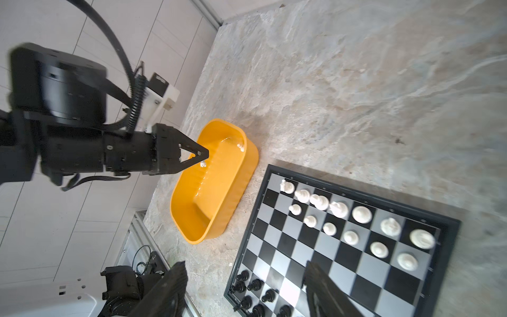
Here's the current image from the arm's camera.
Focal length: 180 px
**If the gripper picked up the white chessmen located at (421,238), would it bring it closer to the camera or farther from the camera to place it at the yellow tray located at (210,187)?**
Farther.

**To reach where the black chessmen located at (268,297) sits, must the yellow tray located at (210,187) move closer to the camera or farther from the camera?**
Closer.

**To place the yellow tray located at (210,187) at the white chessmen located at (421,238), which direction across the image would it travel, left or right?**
Right.

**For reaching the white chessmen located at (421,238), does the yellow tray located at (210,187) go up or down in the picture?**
Down.

